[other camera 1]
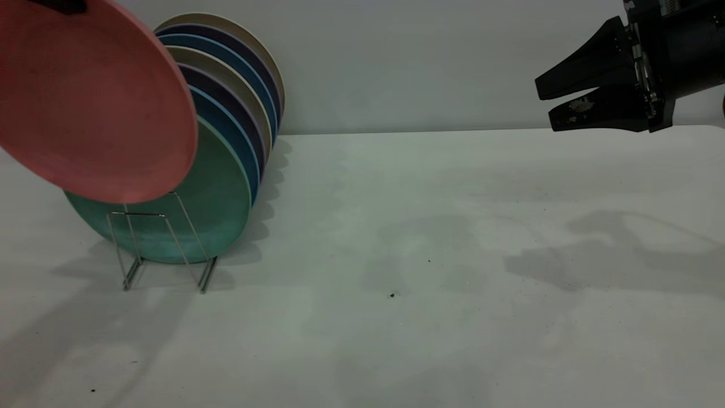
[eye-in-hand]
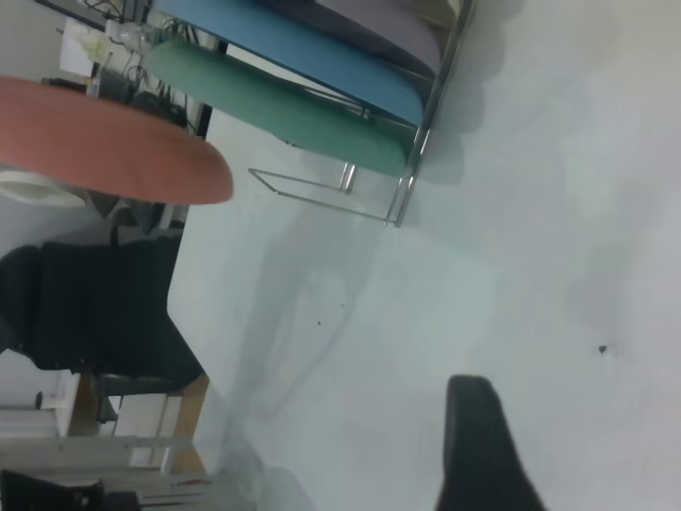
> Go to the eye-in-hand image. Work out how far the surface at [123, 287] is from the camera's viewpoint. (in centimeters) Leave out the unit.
179.6
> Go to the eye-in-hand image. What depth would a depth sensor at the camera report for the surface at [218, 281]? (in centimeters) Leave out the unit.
81.5
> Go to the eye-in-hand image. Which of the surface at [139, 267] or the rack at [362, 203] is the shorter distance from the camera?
rack at [362, 203]
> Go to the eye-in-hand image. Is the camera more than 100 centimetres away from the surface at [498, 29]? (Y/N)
N
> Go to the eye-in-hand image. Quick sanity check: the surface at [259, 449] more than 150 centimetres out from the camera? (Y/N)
N
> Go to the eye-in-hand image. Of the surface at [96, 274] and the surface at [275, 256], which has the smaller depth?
surface at [275, 256]
